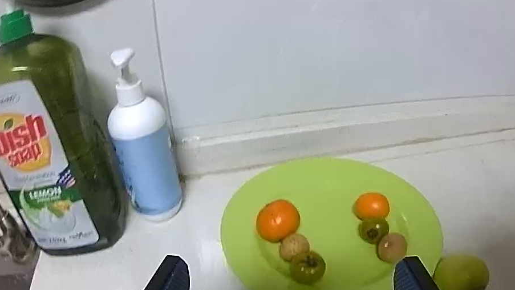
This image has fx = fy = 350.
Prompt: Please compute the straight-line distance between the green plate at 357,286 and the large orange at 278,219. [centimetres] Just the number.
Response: 9.5

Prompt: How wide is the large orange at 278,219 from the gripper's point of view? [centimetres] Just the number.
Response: 4.2

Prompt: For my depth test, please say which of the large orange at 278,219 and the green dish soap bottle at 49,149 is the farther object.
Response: large orange

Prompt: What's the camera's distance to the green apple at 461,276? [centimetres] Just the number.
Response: 25.5

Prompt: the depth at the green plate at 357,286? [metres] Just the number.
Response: 0.293

